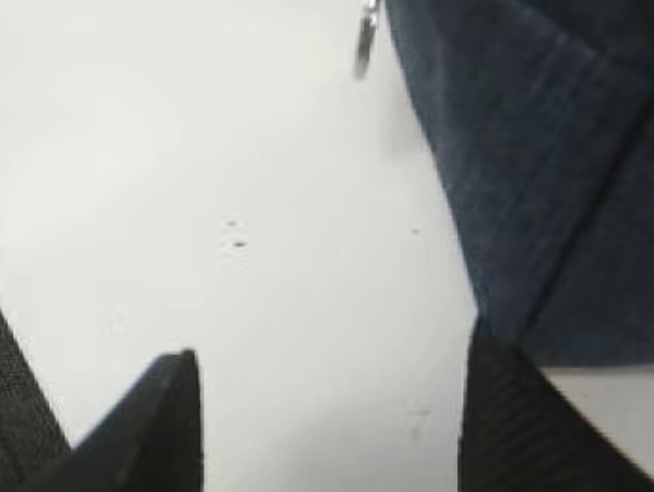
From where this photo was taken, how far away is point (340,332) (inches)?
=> 9.0in
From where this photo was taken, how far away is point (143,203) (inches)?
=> 9.6in
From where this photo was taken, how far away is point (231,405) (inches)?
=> 8.7in
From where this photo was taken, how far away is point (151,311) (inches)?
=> 9.1in
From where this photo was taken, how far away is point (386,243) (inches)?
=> 9.4in
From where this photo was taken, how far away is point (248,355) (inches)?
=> 8.9in
